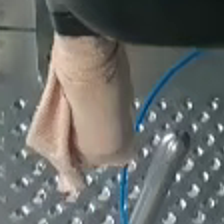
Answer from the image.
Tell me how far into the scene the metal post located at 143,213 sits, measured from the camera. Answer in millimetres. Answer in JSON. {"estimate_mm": 272}
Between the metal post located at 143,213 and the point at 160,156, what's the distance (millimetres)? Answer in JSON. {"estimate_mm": 45}
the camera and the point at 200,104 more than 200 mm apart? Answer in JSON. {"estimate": true}
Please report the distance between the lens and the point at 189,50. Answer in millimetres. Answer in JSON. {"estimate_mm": 477}
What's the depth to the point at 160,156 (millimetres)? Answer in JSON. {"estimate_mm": 237}
